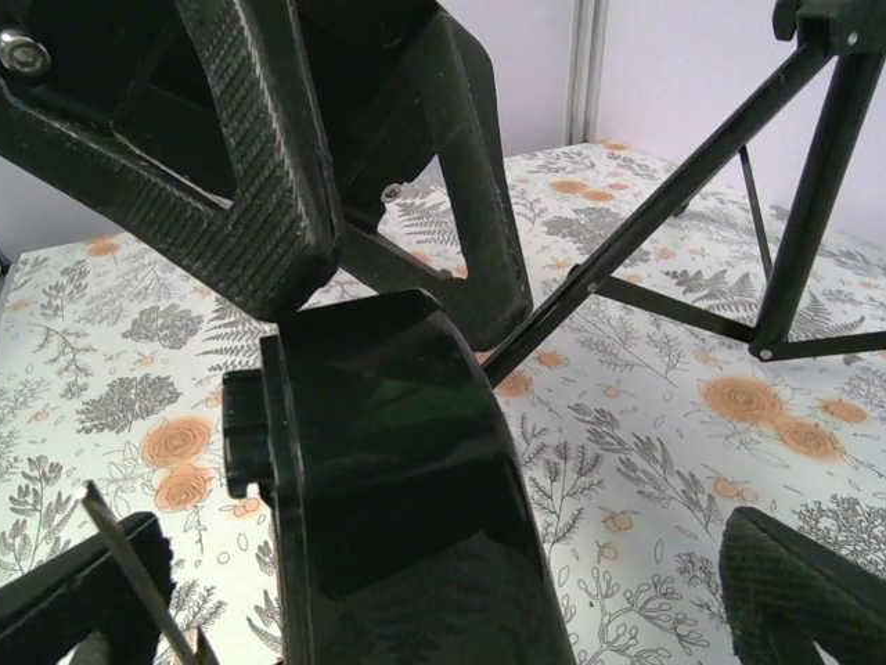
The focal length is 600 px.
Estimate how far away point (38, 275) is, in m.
0.537
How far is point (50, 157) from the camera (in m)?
0.094
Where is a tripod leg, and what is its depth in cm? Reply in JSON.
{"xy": [856, 72], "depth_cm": 26.3}
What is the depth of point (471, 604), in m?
0.071
